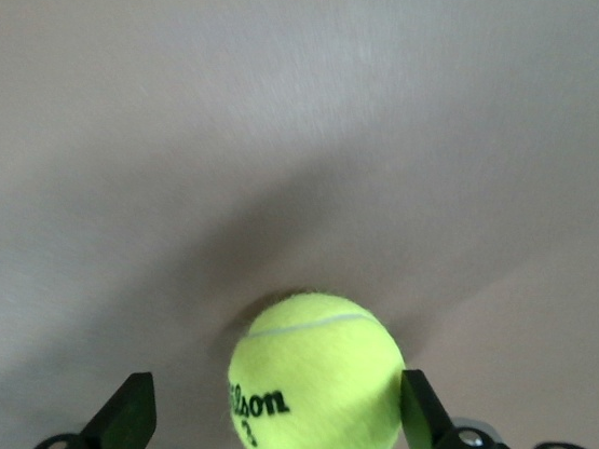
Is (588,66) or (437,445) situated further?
(588,66)

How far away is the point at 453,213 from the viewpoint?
0.600ft

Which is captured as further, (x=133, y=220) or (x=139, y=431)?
(x=133, y=220)

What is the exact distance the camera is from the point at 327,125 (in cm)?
17.1

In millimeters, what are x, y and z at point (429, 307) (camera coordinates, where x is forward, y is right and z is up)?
(190, 59, -38)

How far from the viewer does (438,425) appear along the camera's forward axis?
0.113 metres

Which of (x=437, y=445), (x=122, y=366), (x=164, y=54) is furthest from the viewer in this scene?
(x=122, y=366)

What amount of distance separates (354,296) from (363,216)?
3.6 centimetres

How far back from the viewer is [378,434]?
0.445ft

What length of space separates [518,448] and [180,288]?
0.614ft

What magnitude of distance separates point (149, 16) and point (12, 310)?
0.130 metres

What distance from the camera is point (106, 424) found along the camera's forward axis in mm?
115

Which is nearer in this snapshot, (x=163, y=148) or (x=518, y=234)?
(x=163, y=148)

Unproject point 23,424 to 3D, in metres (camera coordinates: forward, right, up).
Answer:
(0.180, -0.120, -0.087)

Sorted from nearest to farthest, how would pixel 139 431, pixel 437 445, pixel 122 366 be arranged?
pixel 437 445 → pixel 139 431 → pixel 122 366

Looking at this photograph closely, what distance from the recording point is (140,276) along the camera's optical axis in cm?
17.4

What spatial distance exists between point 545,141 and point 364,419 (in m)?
0.141

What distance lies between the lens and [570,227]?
0.623ft

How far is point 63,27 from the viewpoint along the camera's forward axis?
0.155m

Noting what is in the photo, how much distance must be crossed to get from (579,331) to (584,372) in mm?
23

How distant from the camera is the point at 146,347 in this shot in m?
0.180

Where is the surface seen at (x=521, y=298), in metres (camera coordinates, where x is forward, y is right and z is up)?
(0.194, 0.105, -0.035)

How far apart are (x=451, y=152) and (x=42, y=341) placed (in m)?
0.191
